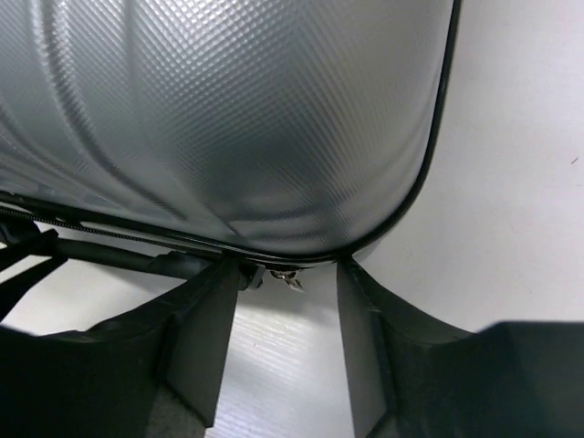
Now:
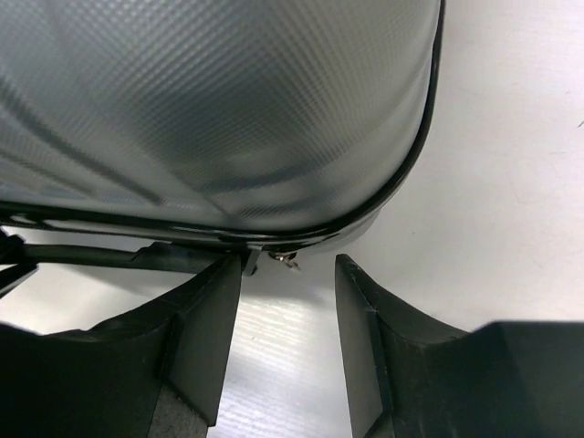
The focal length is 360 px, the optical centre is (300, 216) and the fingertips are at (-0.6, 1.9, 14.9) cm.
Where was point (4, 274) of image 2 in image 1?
[40, 265]
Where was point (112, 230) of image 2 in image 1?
[137, 235]
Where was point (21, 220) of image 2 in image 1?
[61, 220]
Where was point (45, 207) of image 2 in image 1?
[84, 211]
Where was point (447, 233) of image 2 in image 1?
[444, 257]
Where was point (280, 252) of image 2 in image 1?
[281, 271]
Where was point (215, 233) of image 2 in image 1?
[228, 248]
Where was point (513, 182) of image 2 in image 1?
[507, 213]
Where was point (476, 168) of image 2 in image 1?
[473, 198]
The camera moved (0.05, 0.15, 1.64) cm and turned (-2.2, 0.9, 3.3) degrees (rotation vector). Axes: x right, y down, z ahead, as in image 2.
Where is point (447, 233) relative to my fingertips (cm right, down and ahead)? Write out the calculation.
In image 1: (444, 257)
Lens distortion: small
Corrected for the turn = (444, 257) rotated by (2.2, -0.9, -3.3) degrees = (439, 235)
Disparity in x = 439 − 447 = -8 px, too small to triangulate
Depth ≈ 23.4 cm
Right of the camera = (x − centre x) × depth ÷ focal length = (447 − 300) × 23.4 ÷ 360 = 9.6 cm
Down from the camera = (y − centre y) × depth ÷ focal length = (233 − 216) × 23.4 ÷ 360 = 1.1 cm
Offset = (right, down, depth) − fingertips = (9.6, 1.1, 23.4) − (-0.6, 1.9, 14.9) = (10.2, -0.8, 8.5) cm
Would the fingertips close on that exact spot? no
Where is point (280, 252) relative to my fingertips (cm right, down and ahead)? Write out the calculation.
In image 1: (281, 271)
Lens distortion: small
Corrected for the turn = (281, 271) rotated by (2.2, -0.9, -3.3) degrees = (278, 258)
Disparity in y = 258 − 252 = 6 px, too small to triangulate
Depth ≈ 14.4 cm
Right of the camera = (x − centre x) × depth ÷ focal length = (280 − 300) × 14.4 ÷ 360 = -0.8 cm
Down from the camera = (y − centre y) × depth ÷ focal length = (252 − 216) × 14.4 ÷ 360 = 1.4 cm
Offset = (right, down, depth) − fingertips = (-0.8, 1.4, 14.4) − (-0.6, 1.9, 14.9) = (-0.2, -0.5, -0.5) cm
Would the fingertips close on that exact spot? yes
